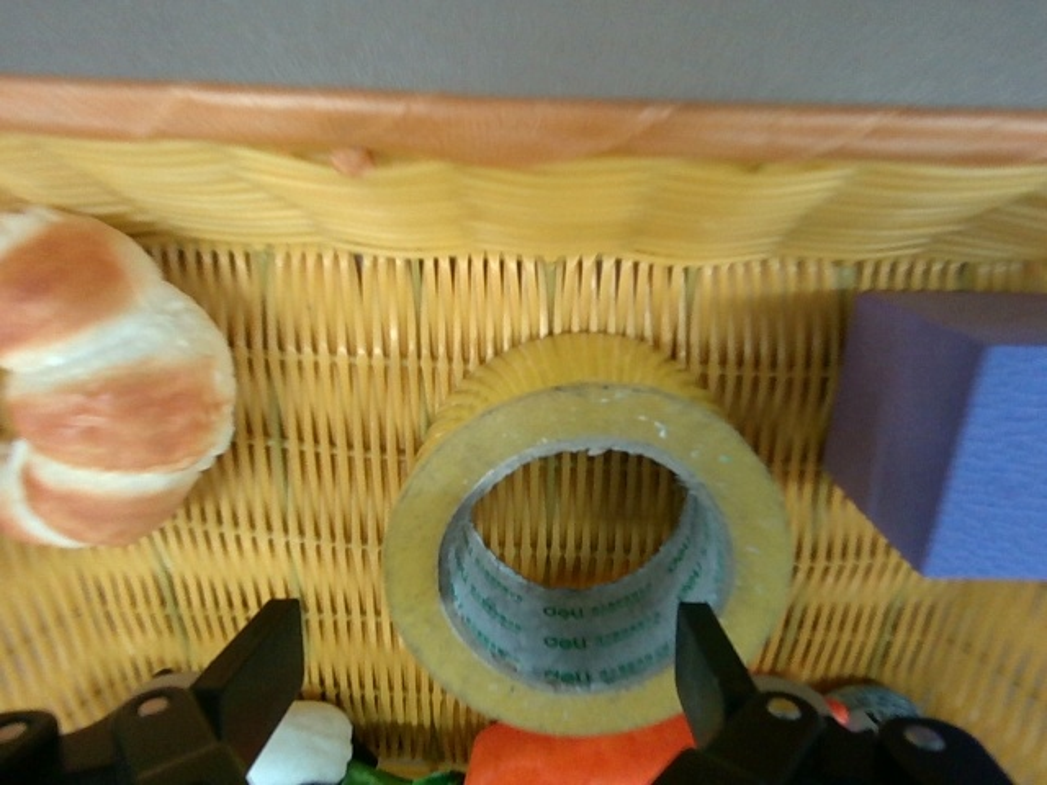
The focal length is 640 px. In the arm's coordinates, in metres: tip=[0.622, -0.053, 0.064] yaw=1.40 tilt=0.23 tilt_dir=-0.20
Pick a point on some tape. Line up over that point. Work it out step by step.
Tape: at (584, 555)
Spot straight below the gripper: (500, 522)
Gap right in the picture ≈ 0.031 m
Gap up in the picture ≈ -0.015 m
Picture right, in the arm's axes = (cos(yaw), sin(yaw)) = (cos(1.40), sin(1.40)) = (0.170, 0.985)
Picture up, in the arm's axes = (-sin(yaw), cos(yaw)) = (-0.985, 0.170)
Move = gap right · picture right + gap up · picture up = 0.031 · (0.170, 0.985) + (-0.015) · (-0.985, 0.170) = (0.020, 0.028) m
New position = tip + move = (0.622, -0.053) + (0.020, 0.028) = (0.642, -0.025) m
Length of the move = √(0.020² + 0.028²) = 0.034 m
Lined up before the move (within 0.02 m)? 0.034 ≥ 0.02, so no
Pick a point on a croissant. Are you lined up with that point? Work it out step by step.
Croissant: at (98, 398)
Spot straight below the gripper: (500, 522)
Gap right in the picture ≈ -0.094 m
Gap up in the picture ≈ 0.064 m
Picture right, in the arm's axes = (cos(yaw), sin(yaw)) = (cos(1.40), sin(1.40)) = (0.170, 0.985)
Picture up, in the arm's axes = (-sin(yaw), cos(yaw)) = (-0.985, 0.170)
Move = gap right · picture right + gap up · picture up = -0.094 · (0.170, 0.985) + 0.064 · (-0.985, 0.170) = (-0.079, -0.082) m
New position = tip + move = (0.622, -0.053) + (-0.079, -0.082) = (0.543, -0.135) m
Length of the move = √((-0.079)² + (-0.082)²) = 0.114 m
Lined up (within 0.02 m)? 0.114 ≥ 0.02, so no
